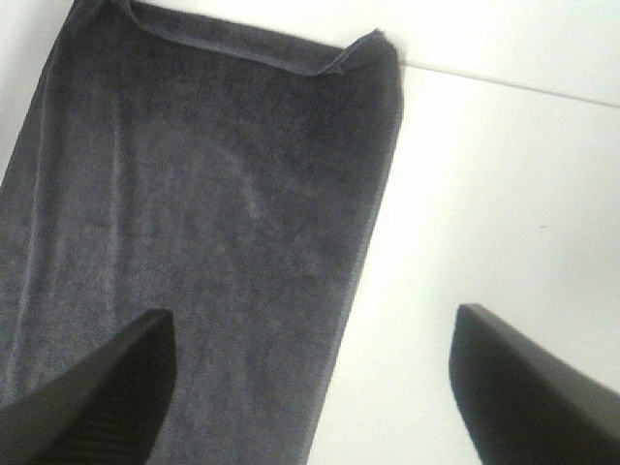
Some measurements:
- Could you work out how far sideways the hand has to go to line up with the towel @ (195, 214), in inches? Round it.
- left by 3 in
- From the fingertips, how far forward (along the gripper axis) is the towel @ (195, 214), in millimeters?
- 255 mm
